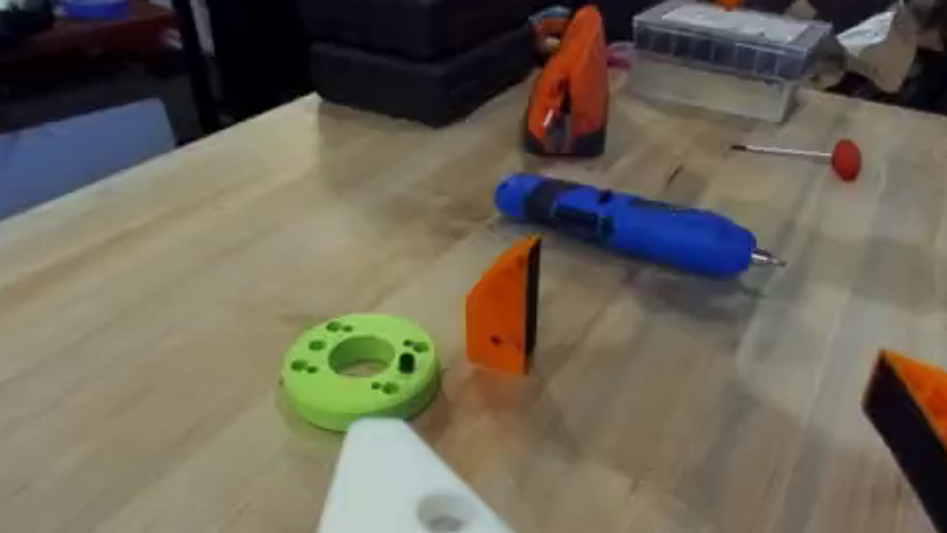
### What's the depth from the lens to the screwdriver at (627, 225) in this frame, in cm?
52.8 cm

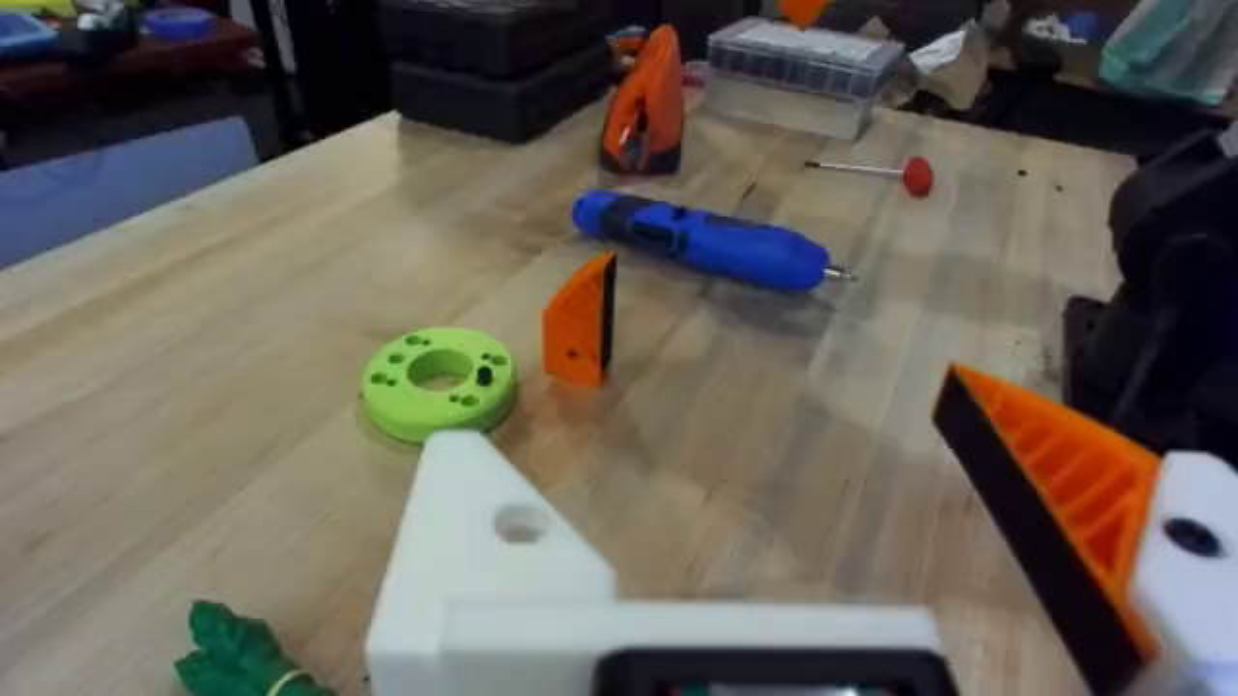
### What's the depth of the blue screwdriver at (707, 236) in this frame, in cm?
52.6 cm

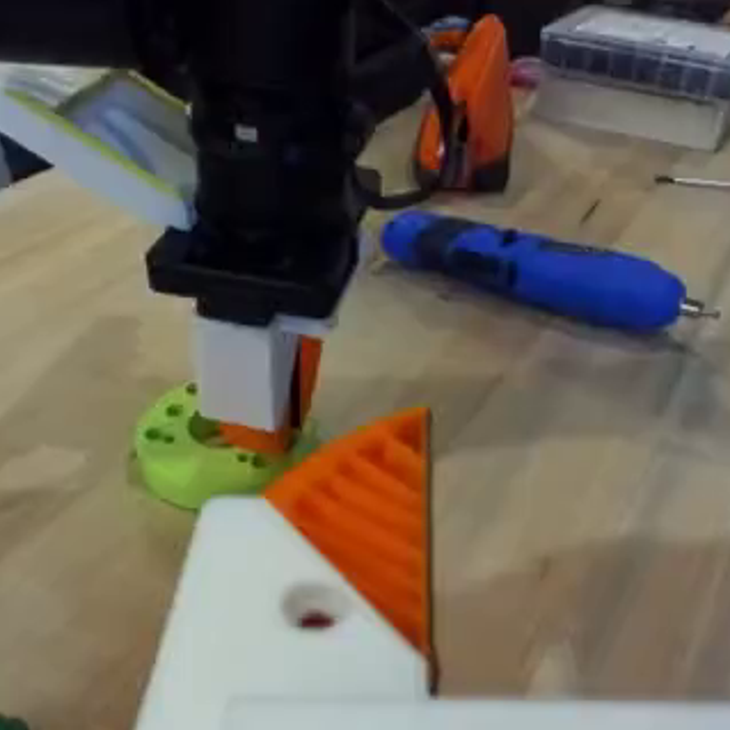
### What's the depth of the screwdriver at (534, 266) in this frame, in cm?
52.8 cm

